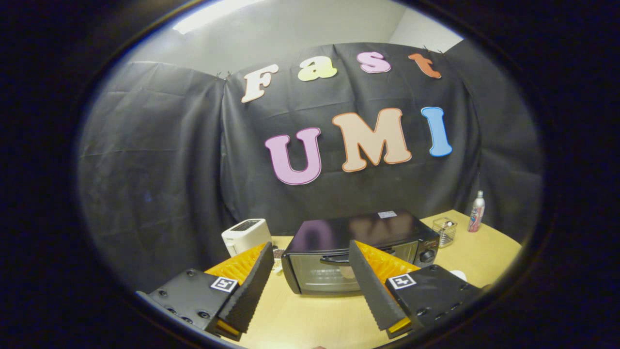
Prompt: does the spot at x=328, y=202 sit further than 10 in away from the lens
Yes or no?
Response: yes

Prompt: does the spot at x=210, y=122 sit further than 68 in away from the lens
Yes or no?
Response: no

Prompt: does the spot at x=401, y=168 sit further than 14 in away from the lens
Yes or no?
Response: yes

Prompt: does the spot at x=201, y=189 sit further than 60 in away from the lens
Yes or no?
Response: no

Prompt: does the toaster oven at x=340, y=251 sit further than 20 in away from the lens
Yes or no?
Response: no

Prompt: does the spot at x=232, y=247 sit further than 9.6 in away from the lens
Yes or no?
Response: yes

